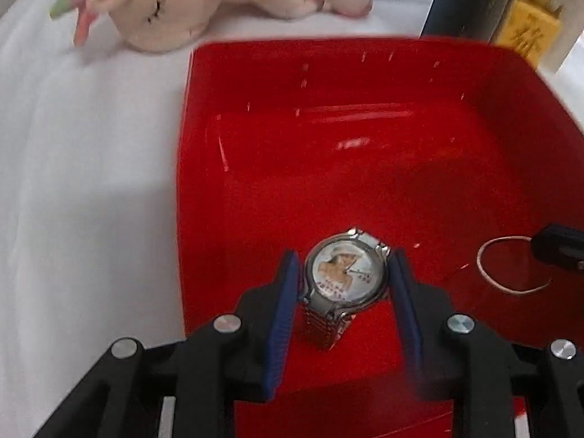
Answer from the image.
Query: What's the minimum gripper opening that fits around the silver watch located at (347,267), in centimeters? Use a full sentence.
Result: Side to side, the width of the silver watch located at (347,267) is about 3.7 centimeters.
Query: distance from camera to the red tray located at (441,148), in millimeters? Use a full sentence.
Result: In this image, the depth of the red tray located at (441,148) is roughly 264 millimeters.
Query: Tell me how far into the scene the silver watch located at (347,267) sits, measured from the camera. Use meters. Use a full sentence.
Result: The silver watch located at (347,267) sits 0.119 meters from the camera.
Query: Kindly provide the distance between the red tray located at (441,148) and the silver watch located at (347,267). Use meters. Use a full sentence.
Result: Taking depth into account, the red tray located at (441,148) and the silver watch located at (347,267) are 0.172 meters apart.
